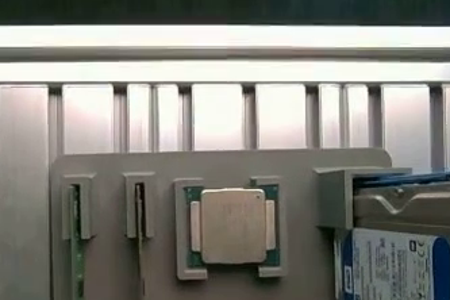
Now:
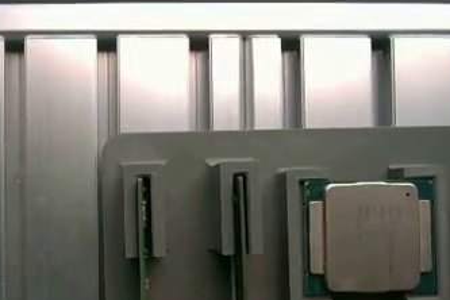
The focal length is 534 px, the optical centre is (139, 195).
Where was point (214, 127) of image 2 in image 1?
[129, 149]
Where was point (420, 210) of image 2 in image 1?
[267, 207]
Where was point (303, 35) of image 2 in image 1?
[194, 85]
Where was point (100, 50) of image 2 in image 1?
[51, 94]
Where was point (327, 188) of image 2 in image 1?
[202, 193]
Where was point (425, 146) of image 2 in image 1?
[276, 163]
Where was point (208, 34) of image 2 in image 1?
[127, 84]
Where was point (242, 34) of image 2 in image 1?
[150, 84]
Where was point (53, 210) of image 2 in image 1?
[17, 207]
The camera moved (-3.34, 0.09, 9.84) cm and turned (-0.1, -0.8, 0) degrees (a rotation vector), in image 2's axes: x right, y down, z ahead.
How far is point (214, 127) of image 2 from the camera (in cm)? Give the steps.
Same point in image 1: (129, 149)
Lens distortion: small
Without the rotation = (129, 149) rotated by (0.1, 0.8, 0) degrees = (136, 148)
Shift in x = 136 - 214 = -78 px
Pixels from centre = 136 - 139 = -3 px
Depth = (focal length × move right - pixels from centre × move ahead) / shift = (534 × (-3.34) - (-3) × 9.84) / (-78) = (-1783.56 - (-29.52)) / (-78) = -1754.04 / (-78) = 22.5 cm
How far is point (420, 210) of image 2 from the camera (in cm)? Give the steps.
Same point in image 1: (267, 207)
Lens distortion: small
Without the rotation = (267, 207) rotated by (0.1, 0.8, 0) degrees = (275, 206)
Shift in x = 275 - 420 = -145 px
Pixels from centre = 275 - 139 = 136 px
Depth = (focal length × move right - pixels from centre × move ahead) / shift = (534 × (-3.34) - 136 × 9.84) / (-145) = (-1783.56 - 1338.24) / (-145) = -3121.8 / (-145) = 21.5 cm
